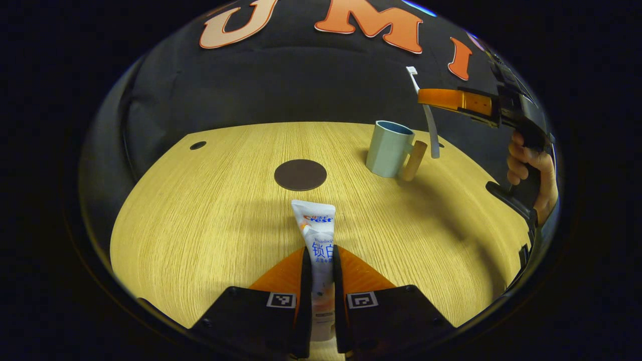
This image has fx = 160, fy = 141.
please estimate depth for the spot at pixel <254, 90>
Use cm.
About 42.7 cm.
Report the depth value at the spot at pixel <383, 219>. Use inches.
Estimated at 8.8 in.
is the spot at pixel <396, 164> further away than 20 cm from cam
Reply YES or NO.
YES.
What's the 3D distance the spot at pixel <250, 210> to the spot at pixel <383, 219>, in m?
That's roughly 0.202 m.
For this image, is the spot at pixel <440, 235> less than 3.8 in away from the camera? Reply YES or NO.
NO.
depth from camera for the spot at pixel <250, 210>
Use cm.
22.6 cm or so.
